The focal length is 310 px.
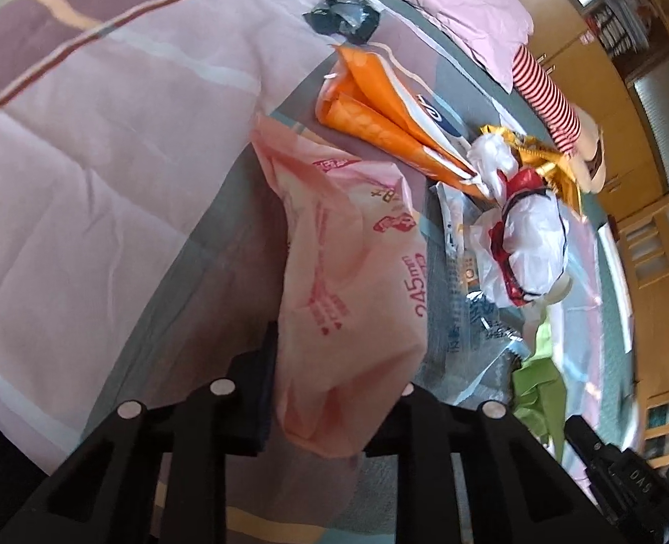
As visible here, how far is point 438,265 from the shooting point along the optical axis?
205 millimetres

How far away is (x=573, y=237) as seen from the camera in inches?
18.45

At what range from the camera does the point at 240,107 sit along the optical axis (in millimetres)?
156

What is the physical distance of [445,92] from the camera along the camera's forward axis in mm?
335

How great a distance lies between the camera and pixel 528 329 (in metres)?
0.248

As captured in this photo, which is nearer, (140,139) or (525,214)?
(140,139)

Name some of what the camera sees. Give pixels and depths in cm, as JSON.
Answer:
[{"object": "orange bag", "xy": [373, 117], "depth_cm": 15.7}, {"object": "striped quilt", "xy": [72, 182], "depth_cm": 9.6}]

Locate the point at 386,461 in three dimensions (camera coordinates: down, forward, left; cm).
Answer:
(10.1, 14.1, -3.0)

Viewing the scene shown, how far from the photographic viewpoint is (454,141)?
237mm

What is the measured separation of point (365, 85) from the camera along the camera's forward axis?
15.0cm

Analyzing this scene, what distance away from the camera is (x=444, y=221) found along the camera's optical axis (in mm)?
203

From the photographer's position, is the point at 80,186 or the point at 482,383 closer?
the point at 80,186

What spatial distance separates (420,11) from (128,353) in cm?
81.0

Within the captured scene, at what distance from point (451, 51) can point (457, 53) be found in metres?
0.030

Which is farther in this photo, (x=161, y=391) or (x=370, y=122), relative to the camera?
(x=370, y=122)

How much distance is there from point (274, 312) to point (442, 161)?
13.4 centimetres

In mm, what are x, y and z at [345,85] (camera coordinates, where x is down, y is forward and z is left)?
(-106, 154, -8)

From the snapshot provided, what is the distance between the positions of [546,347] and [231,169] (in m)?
0.287
